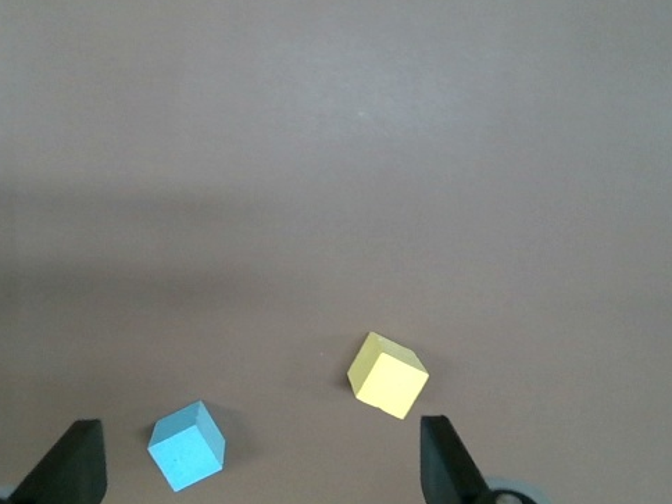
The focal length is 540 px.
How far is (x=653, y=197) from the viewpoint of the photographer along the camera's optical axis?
2.079 ft

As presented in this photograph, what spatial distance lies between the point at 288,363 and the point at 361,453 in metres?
0.15

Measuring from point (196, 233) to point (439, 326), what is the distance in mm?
299

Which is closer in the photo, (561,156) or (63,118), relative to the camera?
(63,118)

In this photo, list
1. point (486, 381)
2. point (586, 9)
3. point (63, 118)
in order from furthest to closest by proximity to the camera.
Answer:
point (486, 381)
point (586, 9)
point (63, 118)

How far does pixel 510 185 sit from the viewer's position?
612 millimetres

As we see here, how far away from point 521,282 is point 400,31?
315 mm

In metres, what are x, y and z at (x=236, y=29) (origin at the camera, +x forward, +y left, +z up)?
(0.542, 0.103, 0.231)

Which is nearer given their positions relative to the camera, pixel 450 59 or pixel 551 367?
pixel 450 59

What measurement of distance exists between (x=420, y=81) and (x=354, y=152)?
10.2cm

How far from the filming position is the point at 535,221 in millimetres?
625

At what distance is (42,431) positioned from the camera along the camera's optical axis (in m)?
0.61

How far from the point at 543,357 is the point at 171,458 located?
0.44m

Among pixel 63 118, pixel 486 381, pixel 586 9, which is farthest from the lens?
pixel 486 381

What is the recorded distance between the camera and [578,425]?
690 millimetres

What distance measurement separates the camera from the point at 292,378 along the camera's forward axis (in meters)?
0.63

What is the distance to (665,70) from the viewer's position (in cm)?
60.2

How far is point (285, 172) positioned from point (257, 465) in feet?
1.16

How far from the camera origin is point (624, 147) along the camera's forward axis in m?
0.62

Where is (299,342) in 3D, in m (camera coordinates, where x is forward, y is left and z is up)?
(0.625, 0.043, -0.104)

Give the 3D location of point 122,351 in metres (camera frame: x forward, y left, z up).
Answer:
(0.604, 0.244, -0.114)

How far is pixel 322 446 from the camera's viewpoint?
0.66 metres

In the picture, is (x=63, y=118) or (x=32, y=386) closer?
(x=63, y=118)
